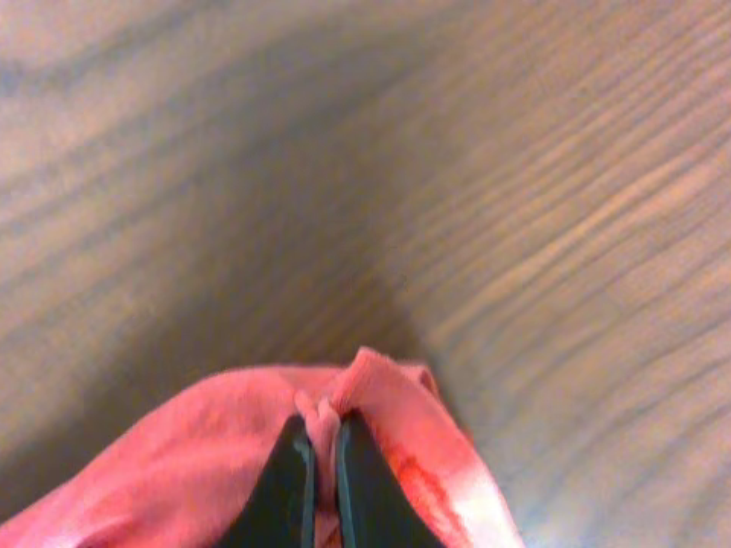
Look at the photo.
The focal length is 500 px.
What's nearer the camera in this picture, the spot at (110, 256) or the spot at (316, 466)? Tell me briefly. The spot at (316, 466), I think.
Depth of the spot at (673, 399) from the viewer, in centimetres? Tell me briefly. 15.0cm.
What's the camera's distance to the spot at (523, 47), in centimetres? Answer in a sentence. The depth is 15.8cm.
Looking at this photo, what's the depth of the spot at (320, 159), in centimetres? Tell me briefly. Maybe 15.6cm.
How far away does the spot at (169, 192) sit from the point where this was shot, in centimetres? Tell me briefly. About 15.6cm.
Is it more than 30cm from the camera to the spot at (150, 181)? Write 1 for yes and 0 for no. 0
